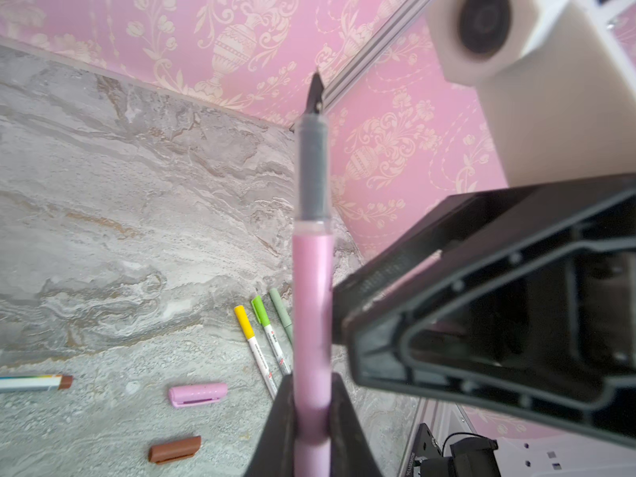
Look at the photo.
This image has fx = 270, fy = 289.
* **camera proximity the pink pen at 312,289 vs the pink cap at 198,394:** the pink pen
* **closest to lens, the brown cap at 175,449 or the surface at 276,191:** the brown cap at 175,449
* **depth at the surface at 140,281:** 291 millimeters
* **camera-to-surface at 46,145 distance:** 286 millimeters
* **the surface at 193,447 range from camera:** 247 millimeters
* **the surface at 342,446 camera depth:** 64 millimeters
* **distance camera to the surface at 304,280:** 74 millimeters
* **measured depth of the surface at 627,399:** 70 millimeters
